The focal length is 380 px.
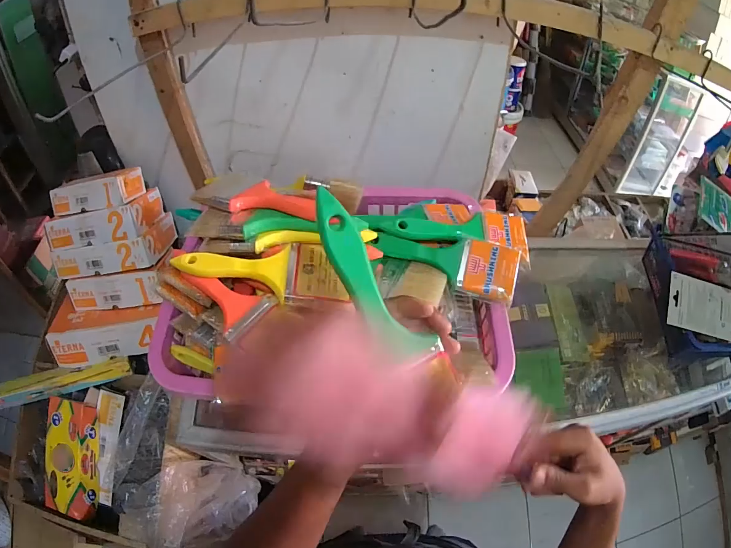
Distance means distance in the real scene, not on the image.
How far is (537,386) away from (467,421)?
0.503 meters

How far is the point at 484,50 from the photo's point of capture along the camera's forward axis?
44.4 cm

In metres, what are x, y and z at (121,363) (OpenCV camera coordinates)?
(-0.426, 0.156, 0.548)

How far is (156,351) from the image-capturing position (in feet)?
1.257

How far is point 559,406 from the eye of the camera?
638 mm

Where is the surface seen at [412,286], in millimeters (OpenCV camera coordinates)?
(49, 13, 394)

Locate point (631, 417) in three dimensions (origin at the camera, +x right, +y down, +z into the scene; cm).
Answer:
(41.4, 22.9, 45.6)

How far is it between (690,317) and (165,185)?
0.976 meters

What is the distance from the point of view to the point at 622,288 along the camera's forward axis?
2.422 feet

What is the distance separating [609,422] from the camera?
1.500ft

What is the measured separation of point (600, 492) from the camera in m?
0.259

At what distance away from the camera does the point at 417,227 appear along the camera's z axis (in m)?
0.430

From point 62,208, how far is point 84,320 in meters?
0.220

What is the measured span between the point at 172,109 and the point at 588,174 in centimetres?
72.0

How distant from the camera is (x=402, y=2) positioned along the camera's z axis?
0.368 metres

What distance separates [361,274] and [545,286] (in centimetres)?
64.9

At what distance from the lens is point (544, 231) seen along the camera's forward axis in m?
0.761

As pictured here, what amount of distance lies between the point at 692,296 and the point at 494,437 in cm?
48.4
